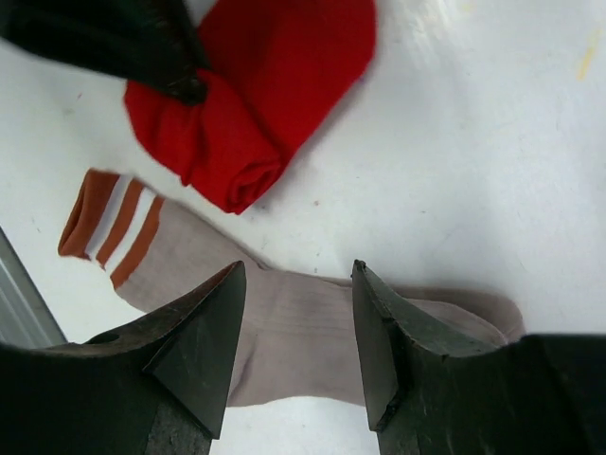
Direction to move the gripper sideways, away from the striped cuff: right.
The red sock, as compared with the striped cuff, is found further to the right in the image.
Looking at the image, the striped cuff is positioned relative to the red sock in this vertical direction: down.
